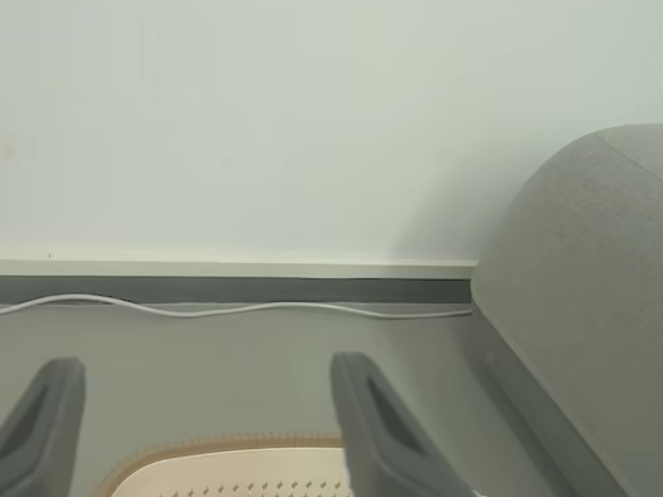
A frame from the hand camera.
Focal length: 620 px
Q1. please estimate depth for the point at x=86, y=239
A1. Approx. 29.3 in.

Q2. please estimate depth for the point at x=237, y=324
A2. Approx. 32.5 in.

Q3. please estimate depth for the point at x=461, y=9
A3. Approx. 28.8 in.

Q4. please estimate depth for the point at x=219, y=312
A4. Approx. 32.8 in.

